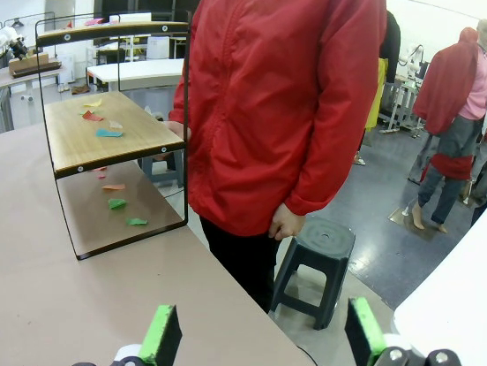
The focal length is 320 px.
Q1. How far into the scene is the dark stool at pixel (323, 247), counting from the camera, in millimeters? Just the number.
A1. 1277

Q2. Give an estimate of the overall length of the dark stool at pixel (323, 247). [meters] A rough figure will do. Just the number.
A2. 0.42

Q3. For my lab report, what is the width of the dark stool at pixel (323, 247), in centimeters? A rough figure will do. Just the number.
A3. 27

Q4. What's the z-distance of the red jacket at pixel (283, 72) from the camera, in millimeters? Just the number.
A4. 516

